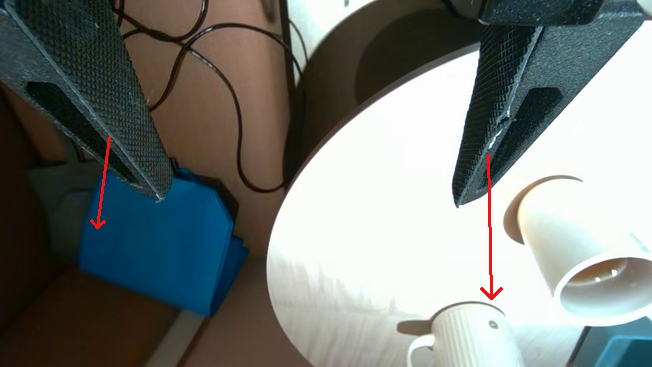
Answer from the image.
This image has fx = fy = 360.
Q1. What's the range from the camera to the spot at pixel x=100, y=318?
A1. Around 0.691 meters

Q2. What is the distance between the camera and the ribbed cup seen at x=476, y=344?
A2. Around 0.360 meters

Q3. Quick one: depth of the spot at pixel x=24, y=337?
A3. Around 0.646 meters

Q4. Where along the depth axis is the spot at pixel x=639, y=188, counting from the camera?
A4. Around 0.304 meters

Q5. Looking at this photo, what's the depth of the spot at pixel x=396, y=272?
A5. Around 0.390 meters

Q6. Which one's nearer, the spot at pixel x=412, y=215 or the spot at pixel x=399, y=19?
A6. The spot at pixel x=412, y=215

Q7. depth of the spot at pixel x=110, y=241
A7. Around 0.682 meters

